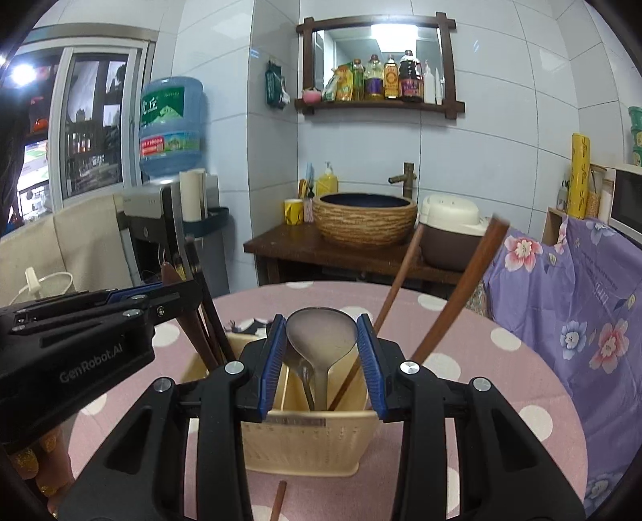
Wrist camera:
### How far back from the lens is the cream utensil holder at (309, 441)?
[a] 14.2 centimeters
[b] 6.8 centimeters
a

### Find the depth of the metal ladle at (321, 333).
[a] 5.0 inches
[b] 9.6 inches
a

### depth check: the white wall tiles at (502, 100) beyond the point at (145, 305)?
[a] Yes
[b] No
a

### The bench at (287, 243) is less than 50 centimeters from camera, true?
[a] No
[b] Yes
a

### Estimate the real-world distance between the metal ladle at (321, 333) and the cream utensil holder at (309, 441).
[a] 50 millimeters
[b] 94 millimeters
b

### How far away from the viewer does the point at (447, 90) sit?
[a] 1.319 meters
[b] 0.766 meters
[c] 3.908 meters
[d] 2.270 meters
b

